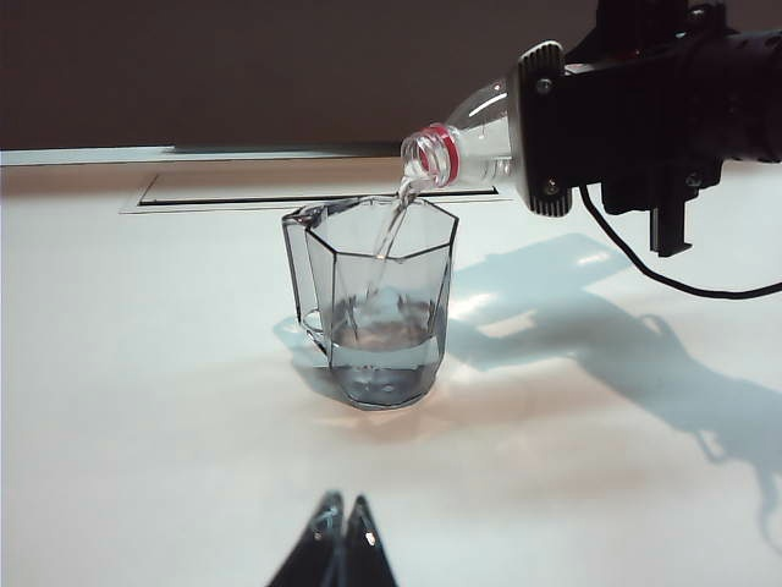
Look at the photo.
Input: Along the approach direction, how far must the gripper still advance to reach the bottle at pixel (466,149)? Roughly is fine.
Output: 10 in.
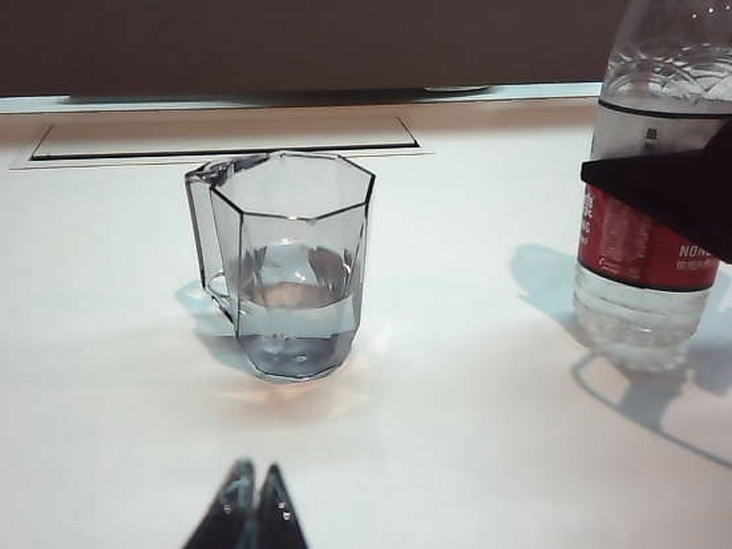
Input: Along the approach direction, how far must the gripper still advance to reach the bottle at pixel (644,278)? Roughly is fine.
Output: 8 in.
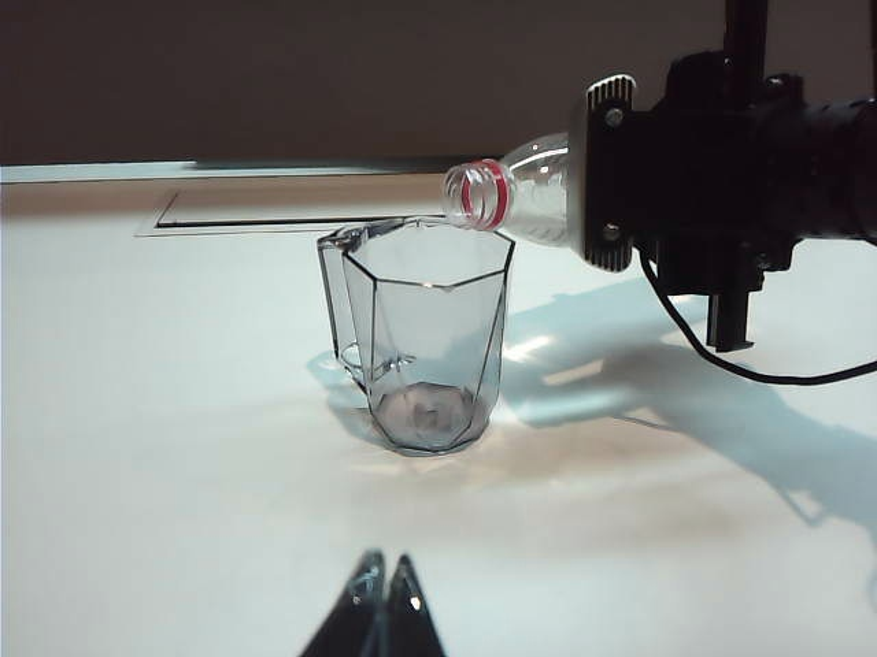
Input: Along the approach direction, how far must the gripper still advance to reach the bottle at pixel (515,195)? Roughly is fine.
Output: 10 in.
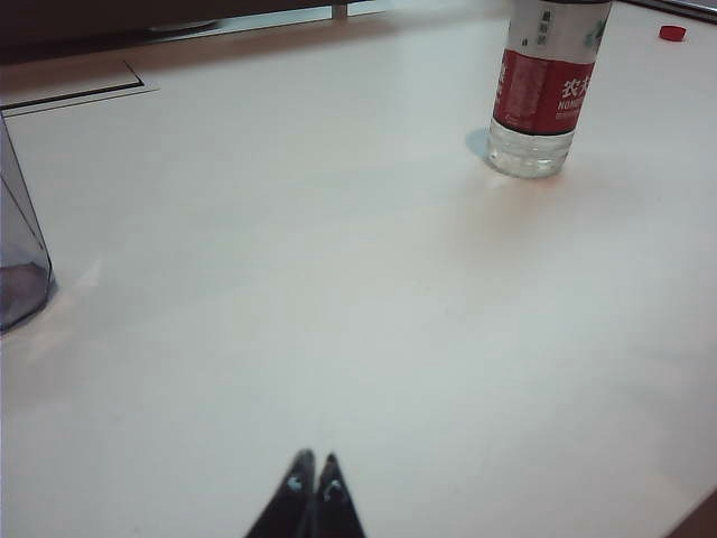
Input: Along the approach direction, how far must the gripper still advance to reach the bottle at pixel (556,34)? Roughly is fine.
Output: 13 in.
